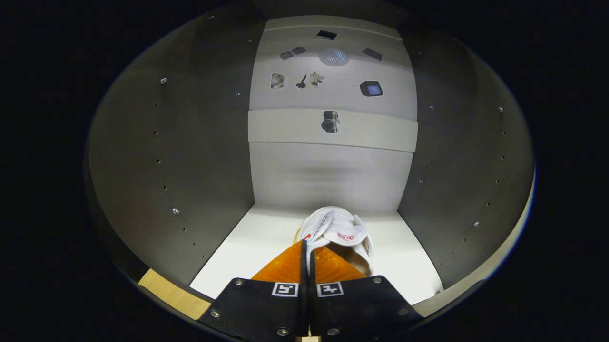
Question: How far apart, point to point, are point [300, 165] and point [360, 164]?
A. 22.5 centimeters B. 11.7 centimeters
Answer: B

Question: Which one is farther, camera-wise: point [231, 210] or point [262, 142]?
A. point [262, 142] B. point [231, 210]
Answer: A

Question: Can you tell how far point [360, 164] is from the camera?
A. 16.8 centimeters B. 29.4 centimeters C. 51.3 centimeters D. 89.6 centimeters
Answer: B

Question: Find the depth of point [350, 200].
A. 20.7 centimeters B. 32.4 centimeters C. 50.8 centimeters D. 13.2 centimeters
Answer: B

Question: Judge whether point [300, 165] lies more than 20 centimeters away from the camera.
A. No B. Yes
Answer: B

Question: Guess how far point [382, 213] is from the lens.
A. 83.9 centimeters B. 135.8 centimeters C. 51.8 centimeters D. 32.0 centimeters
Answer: D

